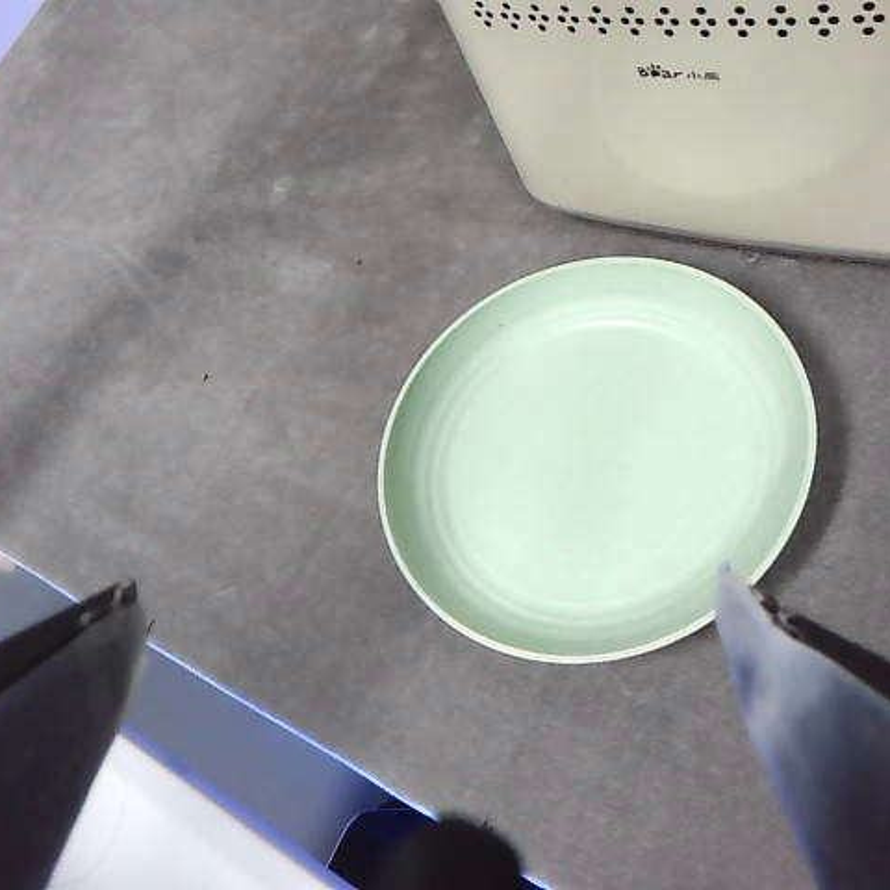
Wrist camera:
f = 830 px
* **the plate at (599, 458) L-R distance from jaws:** 75 mm right.
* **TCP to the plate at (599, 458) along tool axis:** 242 mm.
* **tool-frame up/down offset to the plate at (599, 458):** 75 mm down.
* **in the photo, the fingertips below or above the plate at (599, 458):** Below.
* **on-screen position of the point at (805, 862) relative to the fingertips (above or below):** Below.
